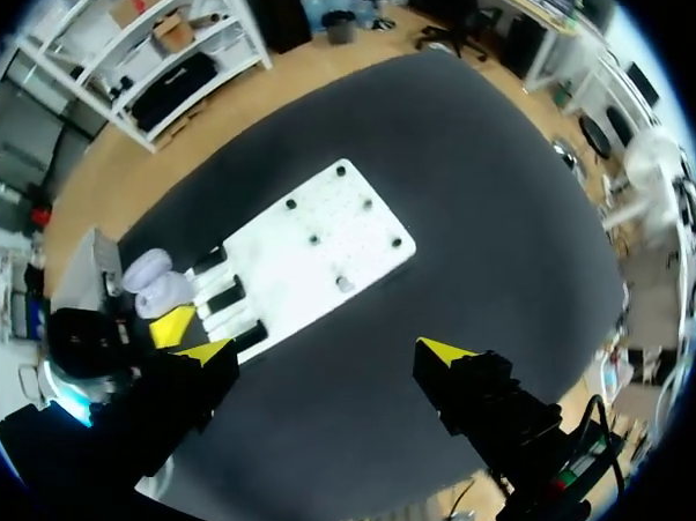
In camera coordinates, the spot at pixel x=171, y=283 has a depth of 14 cm.
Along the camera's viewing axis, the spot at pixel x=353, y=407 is 27 cm out.
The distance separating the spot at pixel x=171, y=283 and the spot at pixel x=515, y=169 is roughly 45 cm.
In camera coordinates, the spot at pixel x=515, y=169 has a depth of 30 cm.
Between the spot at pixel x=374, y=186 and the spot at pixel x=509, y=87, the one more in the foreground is the spot at pixel x=374, y=186.
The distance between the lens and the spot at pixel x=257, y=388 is 28 cm.
